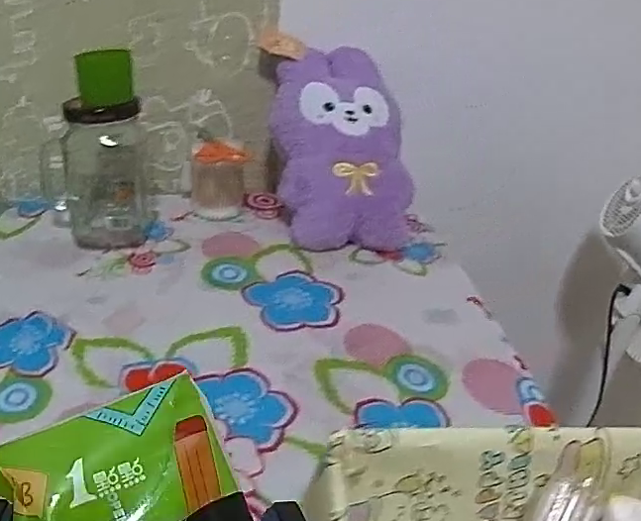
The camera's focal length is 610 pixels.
Q1. Tell me how far into the scene the point at 237,324 sits, measured from the camera. (in m) No need to be exact.
A1. That's 0.47 m.

Q2. what depth is the point at 461,295 at
(in m) No need to be exact.
A2. Roughly 0.55 m from the viewpoint.

Q3. Give me the depth of the point at 512,390. (in m) No need to be exact.
A3. It's roughly 0.44 m from the lens.

